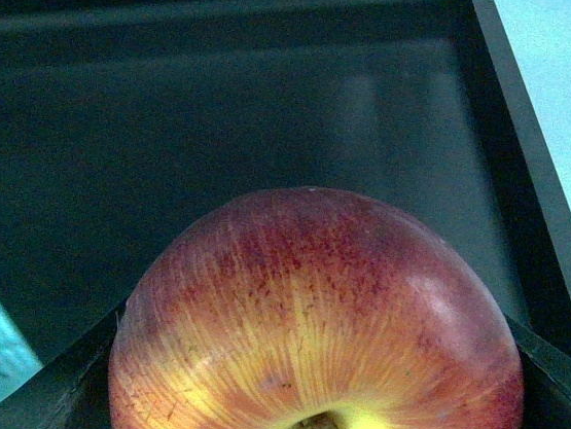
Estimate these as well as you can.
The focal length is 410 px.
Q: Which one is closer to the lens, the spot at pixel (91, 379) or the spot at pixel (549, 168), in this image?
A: the spot at pixel (91, 379)
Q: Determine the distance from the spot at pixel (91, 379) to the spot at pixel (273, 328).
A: 38 millimetres
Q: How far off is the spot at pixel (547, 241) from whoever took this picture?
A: 360 millimetres
